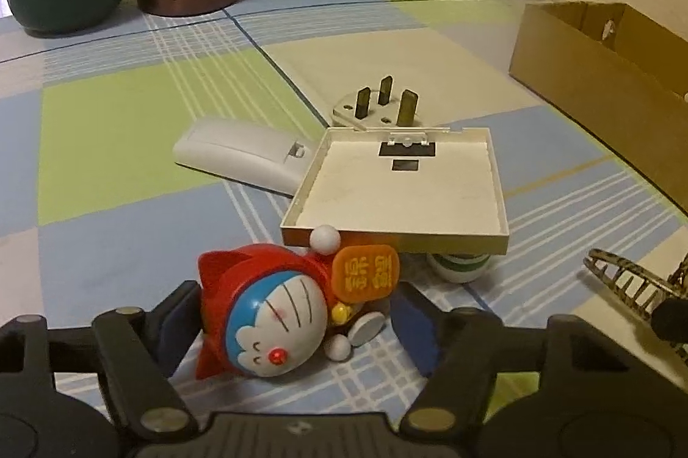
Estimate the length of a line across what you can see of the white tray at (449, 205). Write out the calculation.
Real size ≈ 8.8 cm
Opposite edges: (297, 191), (501, 191)
Size in pixels = 501 - 297 = 204 px
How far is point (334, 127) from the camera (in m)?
0.262
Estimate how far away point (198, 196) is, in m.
0.228
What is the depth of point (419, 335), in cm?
11.8
